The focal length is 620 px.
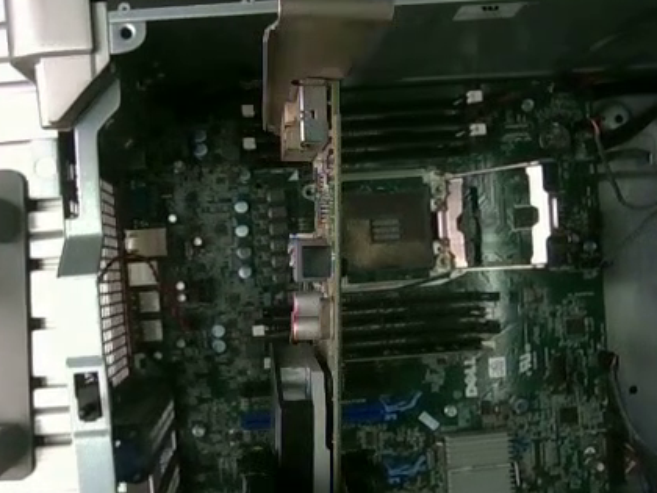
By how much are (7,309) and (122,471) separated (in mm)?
179

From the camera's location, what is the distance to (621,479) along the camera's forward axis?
0.416m

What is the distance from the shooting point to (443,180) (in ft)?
1.334

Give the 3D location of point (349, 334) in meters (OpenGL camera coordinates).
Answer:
(0.013, -0.057, -0.398)

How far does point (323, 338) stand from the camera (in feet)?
0.505

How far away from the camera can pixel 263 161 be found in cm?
39.5

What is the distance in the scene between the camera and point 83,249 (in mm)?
249

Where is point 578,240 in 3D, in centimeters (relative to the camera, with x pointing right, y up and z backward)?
(15.9, 0.3, -41.0)

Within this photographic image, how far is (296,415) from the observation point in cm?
13.8

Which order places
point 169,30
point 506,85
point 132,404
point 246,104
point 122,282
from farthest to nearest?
point 506,85 → point 246,104 → point 122,282 → point 132,404 → point 169,30

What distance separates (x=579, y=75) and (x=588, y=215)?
0.290 feet

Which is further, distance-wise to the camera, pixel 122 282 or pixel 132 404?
pixel 122 282

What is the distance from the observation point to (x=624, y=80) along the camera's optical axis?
1.401 feet

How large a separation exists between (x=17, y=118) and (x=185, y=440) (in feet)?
0.792

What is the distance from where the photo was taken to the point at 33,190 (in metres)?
0.400

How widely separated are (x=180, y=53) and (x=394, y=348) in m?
0.220

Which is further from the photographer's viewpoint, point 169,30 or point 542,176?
point 542,176

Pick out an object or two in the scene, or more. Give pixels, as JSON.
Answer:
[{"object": "gpu", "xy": [316, 298]}]
